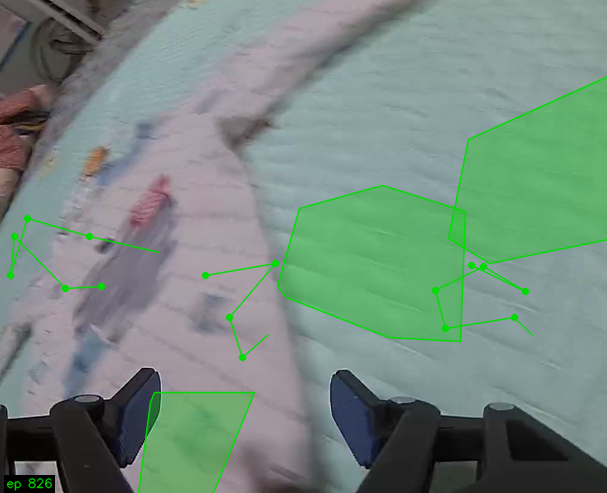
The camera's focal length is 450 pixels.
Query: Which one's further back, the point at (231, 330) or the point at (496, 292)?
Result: the point at (231, 330)
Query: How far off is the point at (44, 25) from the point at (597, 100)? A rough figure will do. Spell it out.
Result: two hundred seventy-seven centimetres
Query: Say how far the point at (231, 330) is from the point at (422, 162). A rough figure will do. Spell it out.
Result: thirteen centimetres
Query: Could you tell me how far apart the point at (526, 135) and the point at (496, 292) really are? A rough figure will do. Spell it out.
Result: seven centimetres
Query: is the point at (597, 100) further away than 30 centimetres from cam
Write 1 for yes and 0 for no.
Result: 0
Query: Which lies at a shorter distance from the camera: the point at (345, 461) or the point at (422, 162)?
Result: the point at (345, 461)
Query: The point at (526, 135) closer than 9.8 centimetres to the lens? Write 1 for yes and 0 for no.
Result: 0
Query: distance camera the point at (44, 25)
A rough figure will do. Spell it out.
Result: two hundred five centimetres
